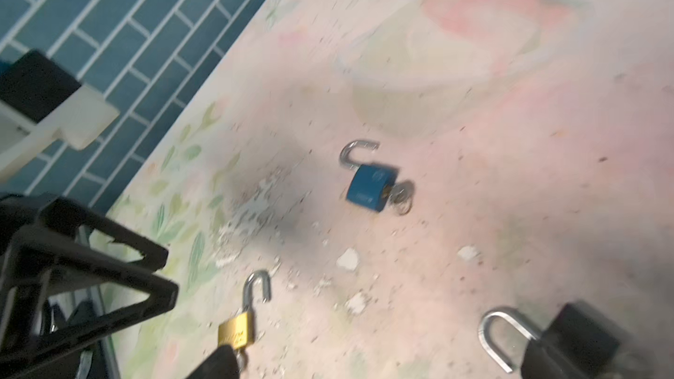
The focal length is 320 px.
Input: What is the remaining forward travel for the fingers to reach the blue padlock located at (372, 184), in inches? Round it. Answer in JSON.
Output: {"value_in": 7}
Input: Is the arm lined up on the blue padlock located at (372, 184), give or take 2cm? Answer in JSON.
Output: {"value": false}
